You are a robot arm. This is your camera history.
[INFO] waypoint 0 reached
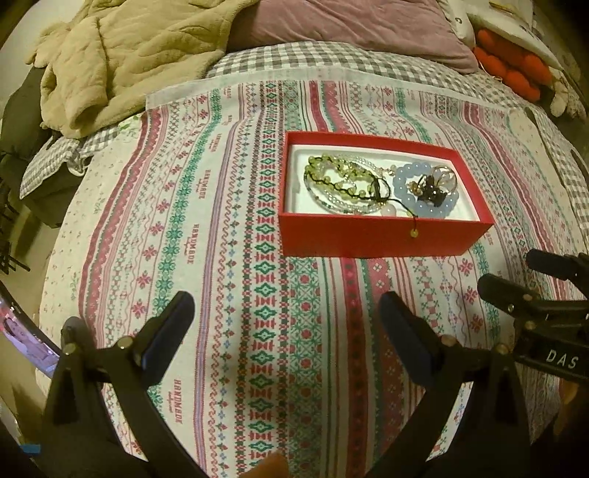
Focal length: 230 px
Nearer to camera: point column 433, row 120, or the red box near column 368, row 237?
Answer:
The red box near column 368, row 237.
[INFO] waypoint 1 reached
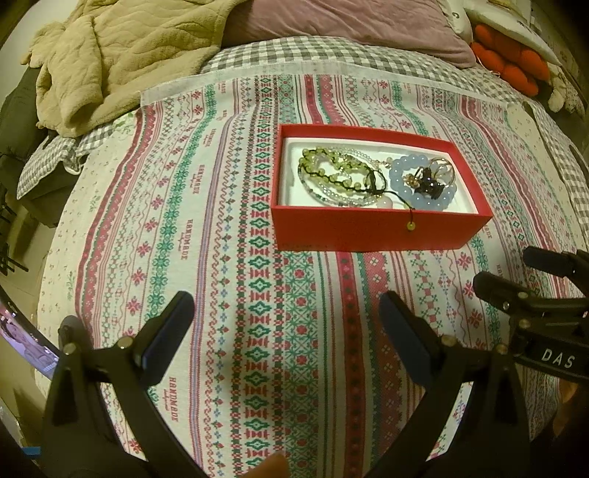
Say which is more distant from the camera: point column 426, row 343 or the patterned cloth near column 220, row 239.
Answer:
The patterned cloth near column 220, row 239.
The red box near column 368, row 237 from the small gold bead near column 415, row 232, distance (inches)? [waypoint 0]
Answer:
About 1.4 inches.
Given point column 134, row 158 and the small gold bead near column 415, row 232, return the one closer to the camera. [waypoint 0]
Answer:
The small gold bead near column 415, row 232.
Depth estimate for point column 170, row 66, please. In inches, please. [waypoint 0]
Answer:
About 14.6 inches.
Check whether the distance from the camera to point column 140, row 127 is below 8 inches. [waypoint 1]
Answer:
No.
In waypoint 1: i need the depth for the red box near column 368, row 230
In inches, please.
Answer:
About 5.9 inches.
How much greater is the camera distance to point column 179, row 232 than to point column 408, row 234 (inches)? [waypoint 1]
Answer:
About 1.7 inches.
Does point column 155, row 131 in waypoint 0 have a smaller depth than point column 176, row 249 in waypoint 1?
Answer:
No.
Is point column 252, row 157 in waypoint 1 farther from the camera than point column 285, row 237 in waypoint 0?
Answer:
Yes.
